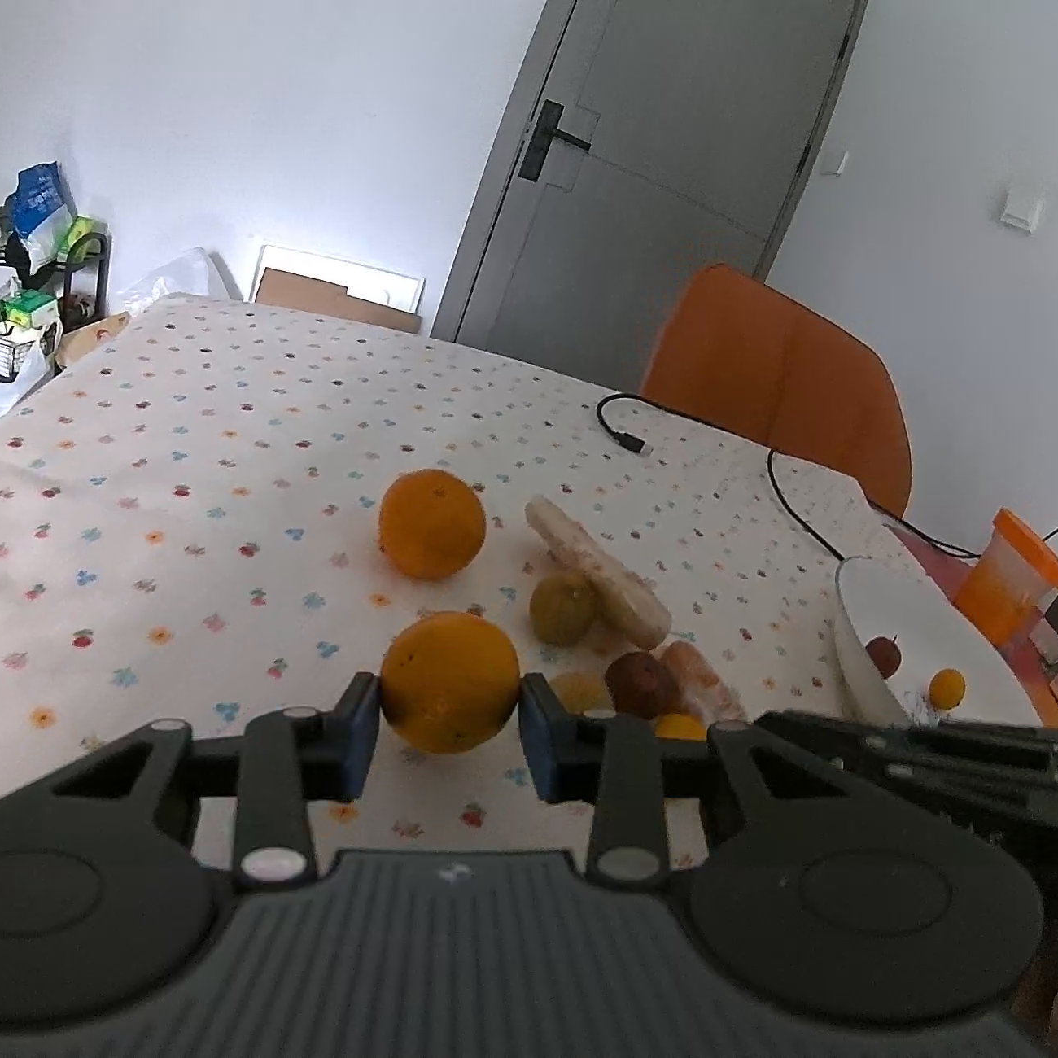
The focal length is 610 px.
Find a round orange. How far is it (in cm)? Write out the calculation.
Location: (451, 674)
Opposite edges: (450, 612), (450, 752)
Span in pixels = 752 - 612 = 140 px
Physical span ≈ 3.5 cm
Depth = focal length · physical span / span in pixels = 610 · 3.5 / 140 = 15.2 cm
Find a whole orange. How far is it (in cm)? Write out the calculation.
Location: (433, 516)
Opposite edges: (432, 469), (432, 580)
Span in pixels = 580 - 469 = 111 px
Physical span ≈ 4.3 cm
Depth = focal length · physical span / span in pixels = 610 · 4.3 / 111 = 23.6 cm
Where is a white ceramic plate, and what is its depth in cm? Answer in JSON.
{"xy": [880, 601], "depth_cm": 31.3}
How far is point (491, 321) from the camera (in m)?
1.625
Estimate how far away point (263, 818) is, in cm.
6.9
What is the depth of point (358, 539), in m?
0.248
